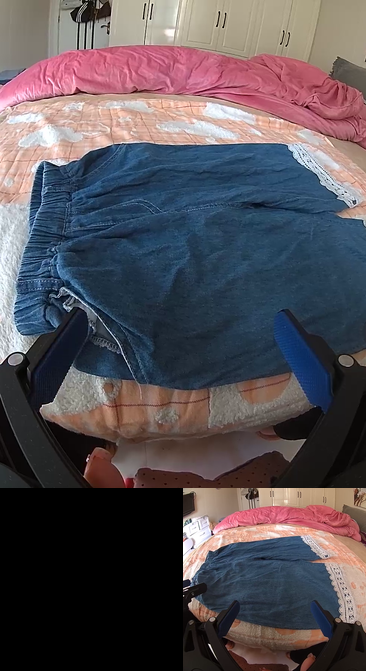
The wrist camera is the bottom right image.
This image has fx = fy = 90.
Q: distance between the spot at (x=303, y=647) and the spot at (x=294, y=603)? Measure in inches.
Close to 4.4 in.

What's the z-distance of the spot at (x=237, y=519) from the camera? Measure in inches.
The spot at (x=237, y=519) sits about 27.5 in away.

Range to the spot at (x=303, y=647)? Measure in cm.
Roughly 14.5 cm.

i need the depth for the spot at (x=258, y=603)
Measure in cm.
Maybe 17.4 cm.

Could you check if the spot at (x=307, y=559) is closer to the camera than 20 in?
Yes

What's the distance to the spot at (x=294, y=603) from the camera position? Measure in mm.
Close to 171 mm.

